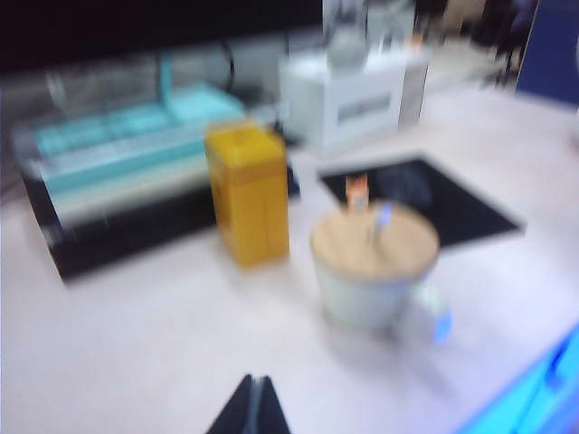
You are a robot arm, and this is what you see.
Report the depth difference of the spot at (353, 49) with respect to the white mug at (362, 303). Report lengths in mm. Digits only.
295

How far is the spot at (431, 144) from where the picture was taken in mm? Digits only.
654

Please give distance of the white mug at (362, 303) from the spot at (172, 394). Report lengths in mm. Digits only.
159

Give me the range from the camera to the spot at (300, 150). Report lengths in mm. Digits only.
655

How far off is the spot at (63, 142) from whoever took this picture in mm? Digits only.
469

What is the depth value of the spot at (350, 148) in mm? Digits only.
652

